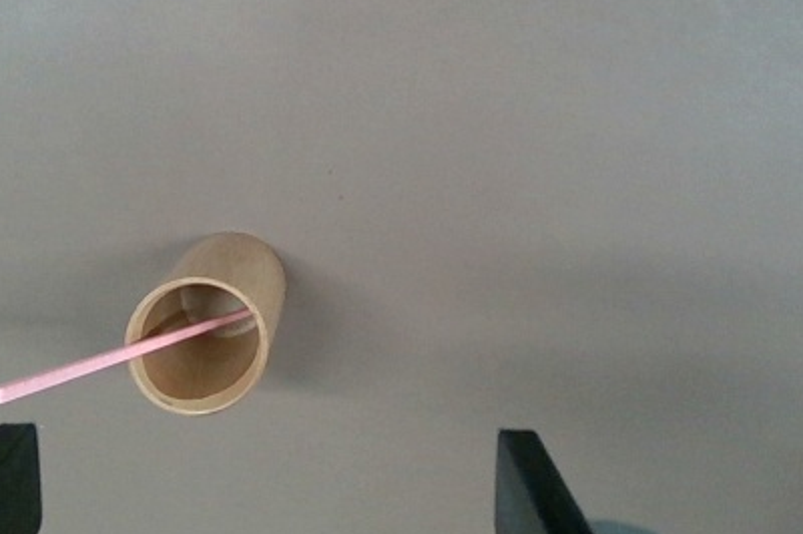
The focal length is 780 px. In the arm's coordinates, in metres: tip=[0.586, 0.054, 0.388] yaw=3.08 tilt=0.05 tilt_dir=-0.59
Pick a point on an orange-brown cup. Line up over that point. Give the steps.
Orange-brown cup: pixel (195, 370)
Going straight down, the gripper lands at: (327, 197)
Offset right in the picture ≈ -0.082 m
Offset up in the picture ≈ -0.098 m
Picture right, in the arm's axes = (cos(yaw), sin(yaw)) = (cos(3.08), sin(3.08)) = (-0.998, 0.062)
Picture up, in the arm's axes = (-sin(yaw), cos(yaw)) = (-0.062, -0.998)
Move = offset right × picture right + offset up × picture up = -0.082 × (-0.998, 0.062) + (-0.098) × (-0.062, -0.998) = (0.088, 0.093) m
Goal = tip + move = (0.586, 0.054) + (0.088, 0.093) = (0.674, 0.147) m
Length of the move = √(0.088² + 0.093²) = 0.128 m
Lined up before moving (within 0.02 m)? 0.128 ≥ 0.02, so no
